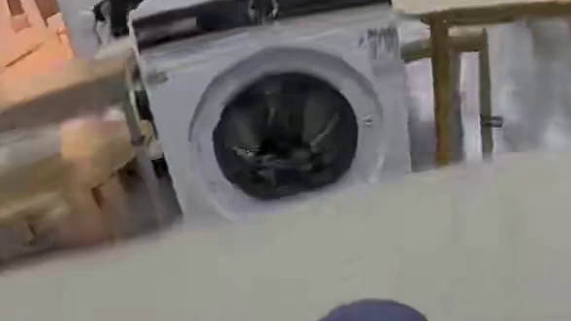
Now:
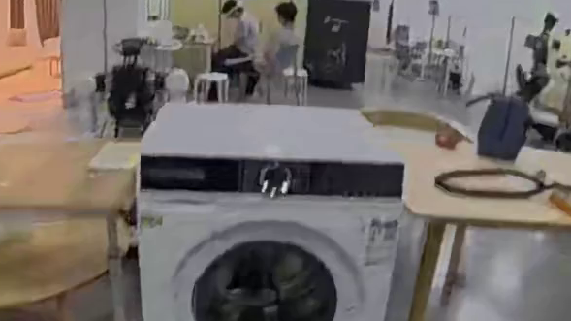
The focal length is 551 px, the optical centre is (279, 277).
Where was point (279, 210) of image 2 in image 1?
[275, 38]
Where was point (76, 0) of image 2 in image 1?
out of view
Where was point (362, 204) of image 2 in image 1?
[354, 16]
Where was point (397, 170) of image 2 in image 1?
out of view
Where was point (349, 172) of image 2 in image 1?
out of view
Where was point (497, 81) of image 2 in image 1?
out of view
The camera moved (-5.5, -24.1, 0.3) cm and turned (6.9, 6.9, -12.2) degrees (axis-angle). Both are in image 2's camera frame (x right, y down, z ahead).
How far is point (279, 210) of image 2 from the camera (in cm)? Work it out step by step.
In image 1: (275, 38)
Lens distortion: too large to triangulate
Depth ≈ 118.2 cm
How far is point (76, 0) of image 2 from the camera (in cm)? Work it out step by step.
In image 1: out of view, so can't triangulate
Depth ≈ 514.3 cm
